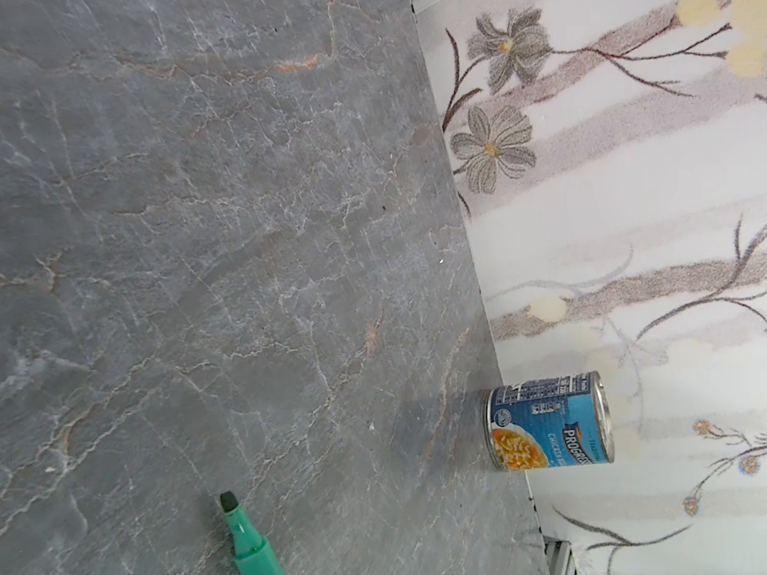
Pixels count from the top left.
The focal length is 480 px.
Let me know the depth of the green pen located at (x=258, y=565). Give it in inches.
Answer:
The range from the camera to the green pen located at (x=258, y=565) is 7.8 inches.
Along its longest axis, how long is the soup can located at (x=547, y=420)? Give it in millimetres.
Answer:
Along its longest axis, the soup can located at (x=547, y=420) measures 117 millimetres.
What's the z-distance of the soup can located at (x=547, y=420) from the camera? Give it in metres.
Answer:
The soup can located at (x=547, y=420) is at a depth of 0.452 metres.
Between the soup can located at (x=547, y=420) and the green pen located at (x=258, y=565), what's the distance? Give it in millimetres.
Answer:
distance from the soup can located at (x=547, y=420) to the green pen located at (x=258, y=565) is roughly 314 millimetres
